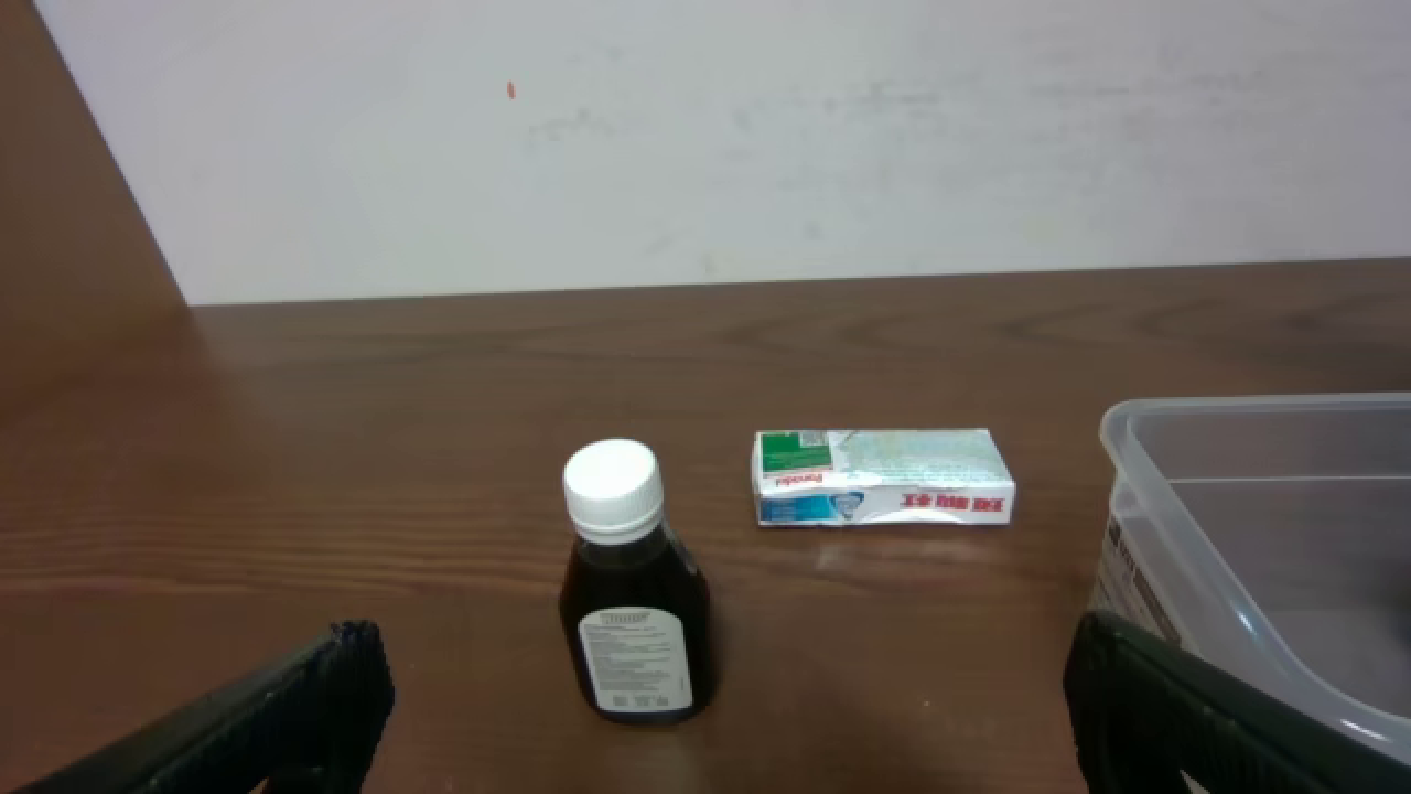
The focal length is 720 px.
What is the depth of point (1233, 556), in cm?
28.1
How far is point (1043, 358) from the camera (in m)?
0.468
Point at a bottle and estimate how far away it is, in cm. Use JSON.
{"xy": [633, 598], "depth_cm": 23.2}
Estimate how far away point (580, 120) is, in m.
0.541
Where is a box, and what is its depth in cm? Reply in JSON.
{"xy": [841, 477], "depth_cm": 33.5}
